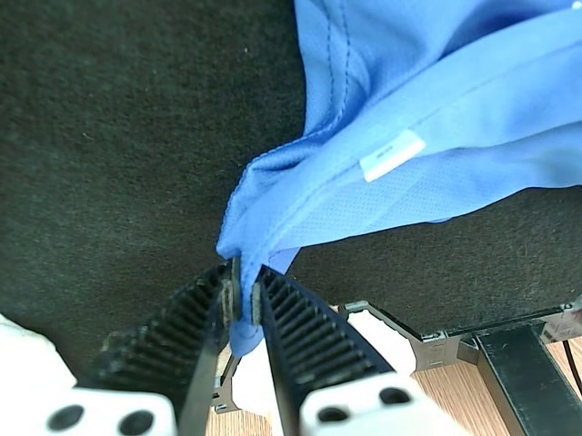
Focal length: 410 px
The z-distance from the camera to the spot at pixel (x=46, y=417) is 7.0 centimeters.
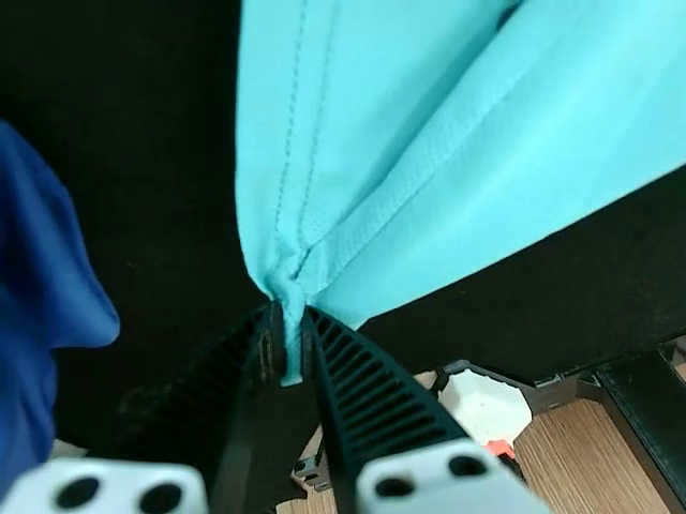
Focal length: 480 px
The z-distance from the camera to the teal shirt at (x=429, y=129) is 13.0 centimeters.
